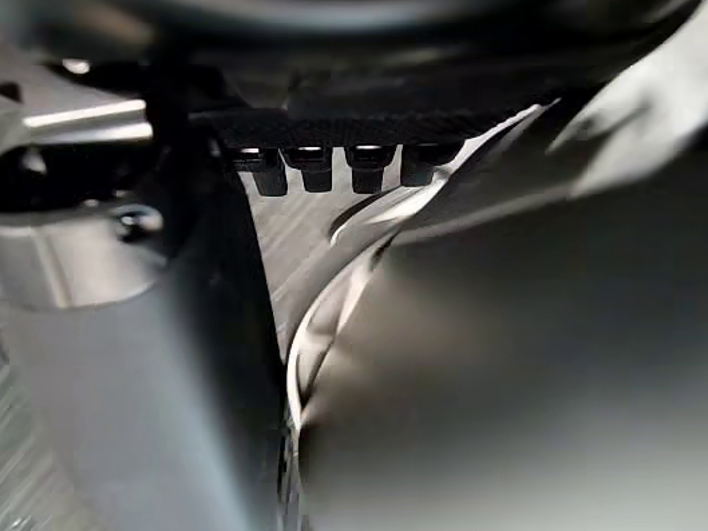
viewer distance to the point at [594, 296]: 7.1 centimetres
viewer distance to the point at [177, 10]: 4.1 centimetres
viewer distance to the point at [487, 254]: 8.4 centimetres
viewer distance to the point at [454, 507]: 6.8 centimetres
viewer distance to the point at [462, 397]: 7.2 centimetres
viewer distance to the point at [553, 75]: 5.2 centimetres
